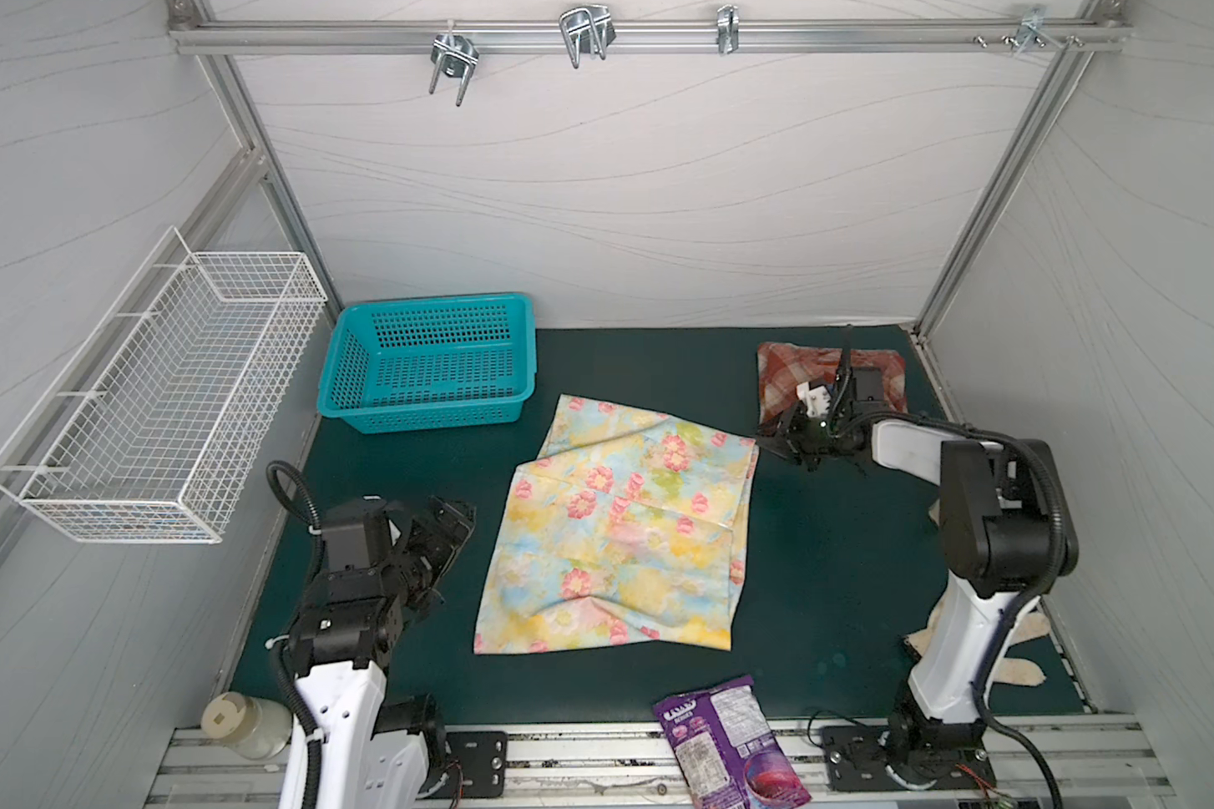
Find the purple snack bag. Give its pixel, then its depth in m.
(735, 768), 0.725 m
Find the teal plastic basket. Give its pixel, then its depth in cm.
(462, 361), 118.8 cm
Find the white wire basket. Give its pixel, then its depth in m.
(162, 421), 0.701 m
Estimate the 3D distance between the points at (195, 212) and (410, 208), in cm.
31.7
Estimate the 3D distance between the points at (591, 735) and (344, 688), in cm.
39.9
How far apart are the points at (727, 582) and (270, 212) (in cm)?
94.4
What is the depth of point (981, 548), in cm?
53.5
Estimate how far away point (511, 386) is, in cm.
114.8
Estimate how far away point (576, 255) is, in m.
1.124
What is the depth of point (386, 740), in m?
0.628
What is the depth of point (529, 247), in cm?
111.5
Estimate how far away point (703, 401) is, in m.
1.127
